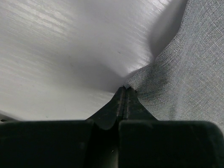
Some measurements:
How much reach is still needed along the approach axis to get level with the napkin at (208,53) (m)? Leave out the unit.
0.021
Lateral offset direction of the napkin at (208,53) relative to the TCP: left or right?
right
